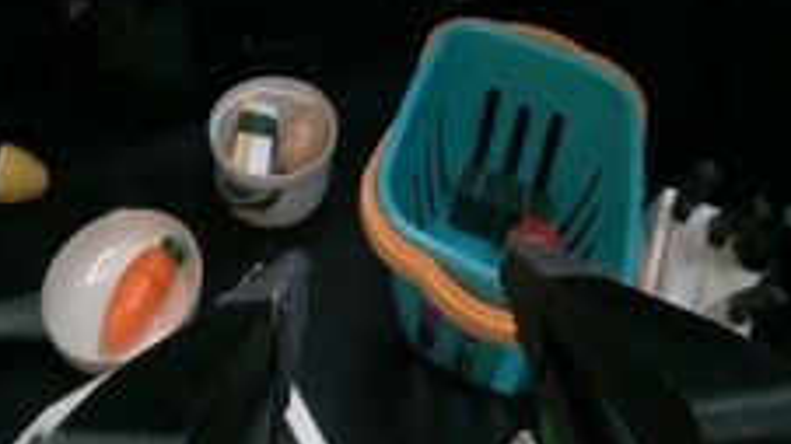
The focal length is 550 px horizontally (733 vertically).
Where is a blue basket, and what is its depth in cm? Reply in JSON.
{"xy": [498, 127], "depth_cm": 54.5}
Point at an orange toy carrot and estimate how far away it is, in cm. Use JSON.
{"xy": [148, 277], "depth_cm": 43.0}
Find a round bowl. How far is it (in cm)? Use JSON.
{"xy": [78, 288], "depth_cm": 43.3}
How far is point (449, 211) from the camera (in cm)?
52.9
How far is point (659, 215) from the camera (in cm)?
38.3
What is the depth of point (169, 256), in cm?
45.1
